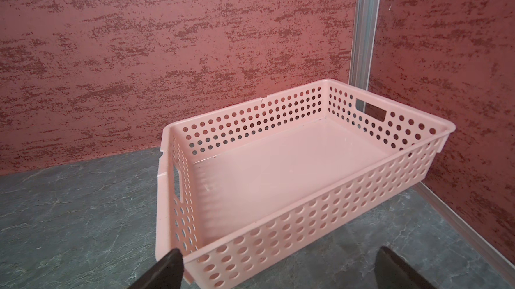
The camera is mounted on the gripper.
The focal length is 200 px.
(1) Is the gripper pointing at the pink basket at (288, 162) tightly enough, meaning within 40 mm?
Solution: nope
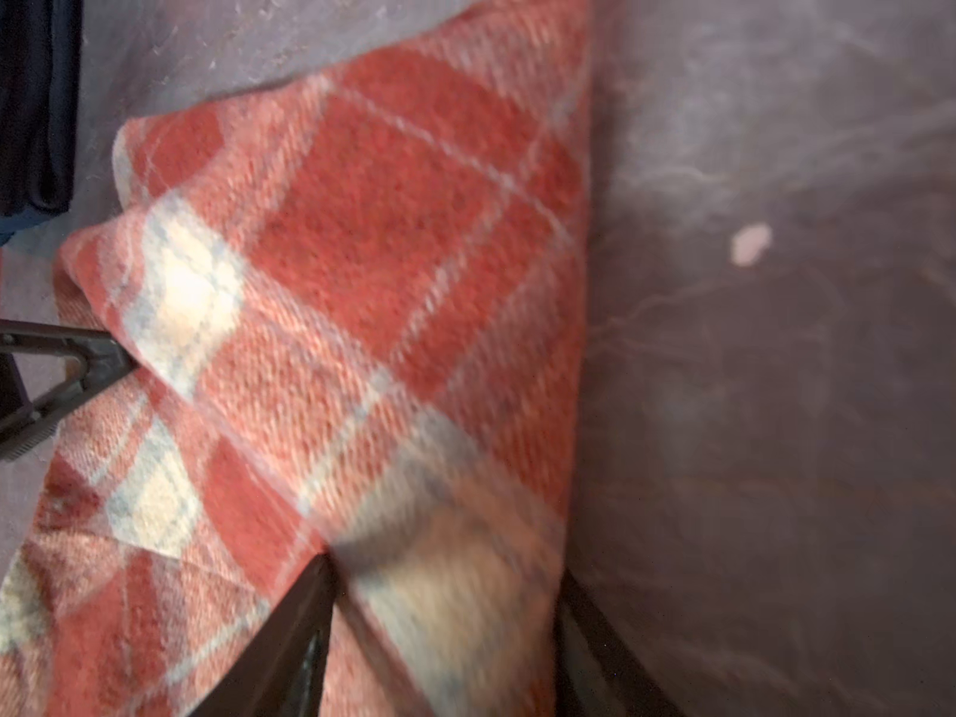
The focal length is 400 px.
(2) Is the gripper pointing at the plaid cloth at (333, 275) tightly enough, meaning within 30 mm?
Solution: nope
